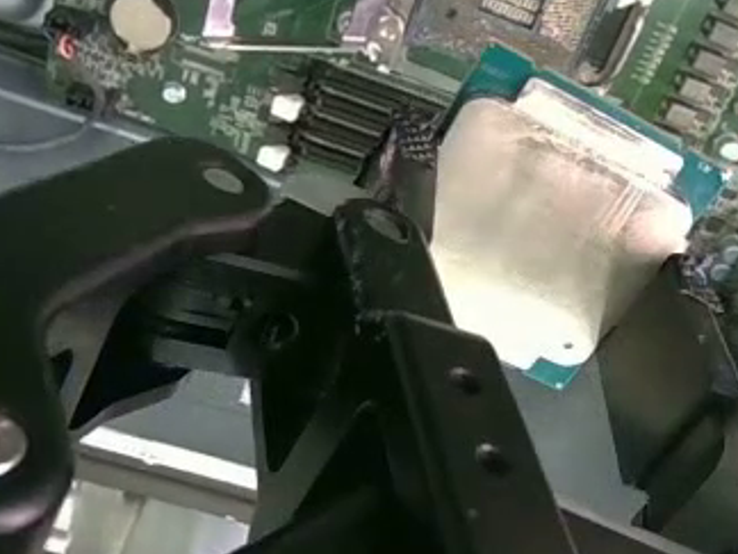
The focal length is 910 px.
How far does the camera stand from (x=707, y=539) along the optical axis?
0.321ft

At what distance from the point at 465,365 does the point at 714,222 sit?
0.275 m

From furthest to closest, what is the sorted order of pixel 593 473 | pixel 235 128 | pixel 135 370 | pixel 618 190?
pixel 235 128 → pixel 593 473 → pixel 618 190 → pixel 135 370

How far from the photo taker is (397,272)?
10.3 cm

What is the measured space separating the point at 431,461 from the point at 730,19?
0.262 m

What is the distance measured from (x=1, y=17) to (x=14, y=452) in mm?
313

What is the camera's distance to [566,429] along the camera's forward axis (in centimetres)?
28.2

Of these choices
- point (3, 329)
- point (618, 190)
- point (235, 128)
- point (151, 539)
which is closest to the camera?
point (3, 329)

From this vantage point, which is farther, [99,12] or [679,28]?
[99,12]

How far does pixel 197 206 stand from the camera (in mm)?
99

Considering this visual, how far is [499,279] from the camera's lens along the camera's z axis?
146 millimetres

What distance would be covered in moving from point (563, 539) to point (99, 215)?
0.176ft

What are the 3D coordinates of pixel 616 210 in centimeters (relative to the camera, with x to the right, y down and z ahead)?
(4.0, -1.1, 14.1)

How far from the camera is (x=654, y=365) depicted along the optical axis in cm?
13.3

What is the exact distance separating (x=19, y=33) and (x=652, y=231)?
27.3 centimetres

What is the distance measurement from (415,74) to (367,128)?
2.8 cm

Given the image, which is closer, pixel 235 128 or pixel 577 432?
pixel 577 432

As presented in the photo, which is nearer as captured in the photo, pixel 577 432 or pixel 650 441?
pixel 650 441

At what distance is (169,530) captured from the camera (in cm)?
40.1

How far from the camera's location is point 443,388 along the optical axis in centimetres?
8.2

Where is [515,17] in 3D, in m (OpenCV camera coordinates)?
(0.048, -0.085, 0.293)

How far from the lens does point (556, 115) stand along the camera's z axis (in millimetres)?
143

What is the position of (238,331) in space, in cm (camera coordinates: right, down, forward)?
(-1.5, 0.6, 10.8)
